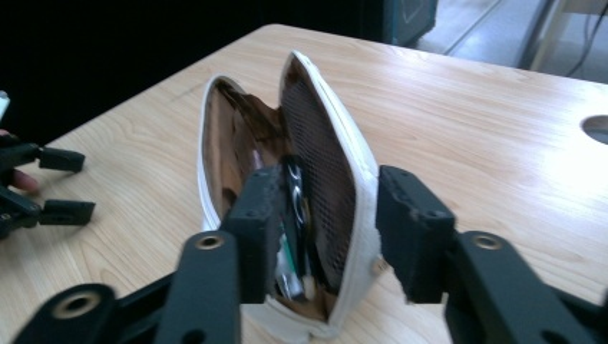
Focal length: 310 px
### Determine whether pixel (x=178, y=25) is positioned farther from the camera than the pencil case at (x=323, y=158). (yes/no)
yes

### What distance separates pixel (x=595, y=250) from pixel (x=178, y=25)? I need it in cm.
My estimate is 93.4 centimetres.

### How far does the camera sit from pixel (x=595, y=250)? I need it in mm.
216 millimetres from the camera.

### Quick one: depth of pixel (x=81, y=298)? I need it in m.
0.056 metres or so.

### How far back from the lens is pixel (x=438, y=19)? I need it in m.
Around 1.985 metres.

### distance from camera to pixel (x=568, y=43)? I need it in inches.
I'd say 57.1 inches.

